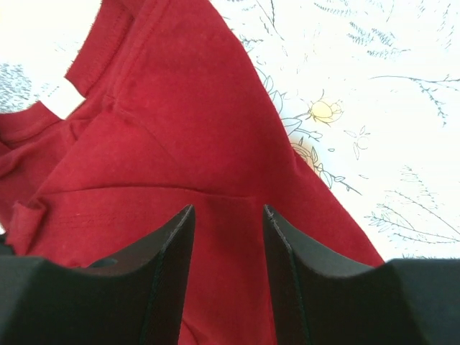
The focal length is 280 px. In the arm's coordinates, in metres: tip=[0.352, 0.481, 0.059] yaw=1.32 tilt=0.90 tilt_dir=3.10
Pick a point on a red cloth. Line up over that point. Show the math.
Red cloth: pixel (180, 144)
Where the gripper would land: (237, 207)
Offset right in the picture ≈ -0.036 m
Offset up in the picture ≈ 0.038 m
Picture right, in the arm's axes = (cos(yaw), sin(yaw)) = (cos(1.32), sin(1.32)) = (0.248, 0.969)
Picture up, in the arm's axes = (-sin(yaw), cos(yaw)) = (-0.969, 0.248)
Move = offset right × picture right + offset up × picture up = -0.036 × (0.248, 0.969) + 0.038 × (-0.969, 0.248) = (-0.046, -0.025) m
New position = tip + move = (0.352, 0.481) + (-0.046, -0.025) = (0.306, 0.456) m
Length of the move = √((-0.046)² + (-0.025)²) = 0.052 m
Lined up already (within 0.02 m)? 0.052 ≥ 0.02, so no
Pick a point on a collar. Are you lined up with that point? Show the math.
Collar: pixel (97, 50)
Where the gripper would land: (237, 207)
Offset right in the picture ≈ -0.108 m
Offset up in the picture ≈ 0.112 m
Picture right, in the arm's axes = (cos(yaw), sin(yaw)) = (cos(1.32), sin(1.32)) = (0.248, 0.969)
Picture up, in the arm's axes = (-sin(yaw), cos(yaw)) = (-0.969, 0.248)
Move = offset right × picture right + offset up × picture up = -0.108 × (0.248, 0.969) + 0.112 × (-0.969, 0.248) = (-0.135, -0.077) m
New position = tip + move = (0.352, 0.481) + (-0.135, -0.077) = (0.217, 0.404) m
Length of the move = √((-0.135)² + (-0.077)²) = 0.155 m
Lined up (within 0.02 m)? 0.155 ≥ 0.02, so no
